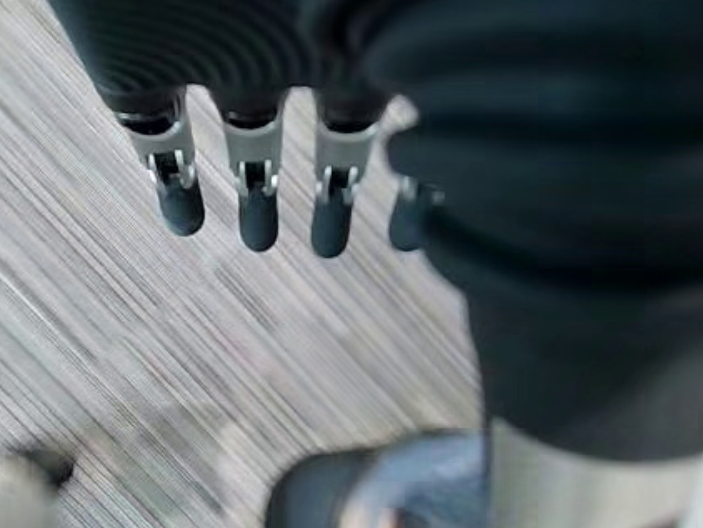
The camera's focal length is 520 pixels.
I need the actual distance from point (242, 160) to point (110, 54), not the on-screen one. Roughly is fine. Reply in plain English. -> approx 80 mm
What's the camera depth reading for point (110, 54)? Roughly is fine. Reply in plain English. -> It's about 91 mm away.
how far away is point (478, 97) from the camera in this shot
Roughly is fine. Reply in plain English. -> Looks like 64 mm.
Estimate depth: point (242, 160). Roughly is fine. Reply in plain English. -> Its depth is about 171 mm.
Does point (114, 353) or point (418, 82) sit farther from the camera? Reply in plain English. -> Point (114, 353) is further away.
Report the point-to-point distance between point (114, 353) and point (317, 392). Roughly is fine. Reply in plain English. -> Approximately 243 mm.
What's the straight distance from point (478, 97) over to point (418, 82)? Roughly is fine. Reply in plain English. -> They're about 9 mm apart.
Determine whether point (317, 392) is positioned at a distance of less than 1000 mm from the camera. Write 1 for yes and 0 for no. -> 1
